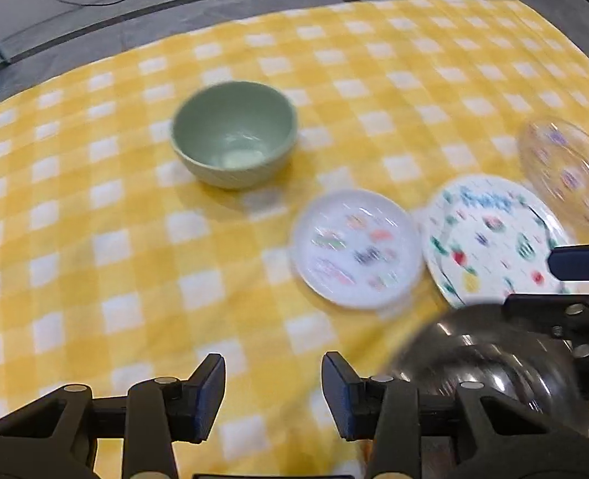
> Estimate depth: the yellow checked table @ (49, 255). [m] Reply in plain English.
Somewhere near 0.31 metres.
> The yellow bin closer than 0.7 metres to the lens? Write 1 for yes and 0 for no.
I can't spot any yellow bin.
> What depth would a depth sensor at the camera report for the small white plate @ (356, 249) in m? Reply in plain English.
Around 0.32 metres.
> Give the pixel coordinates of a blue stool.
No blue stool in view, so I can't say.
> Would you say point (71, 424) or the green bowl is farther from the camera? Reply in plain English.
Farther: the green bowl
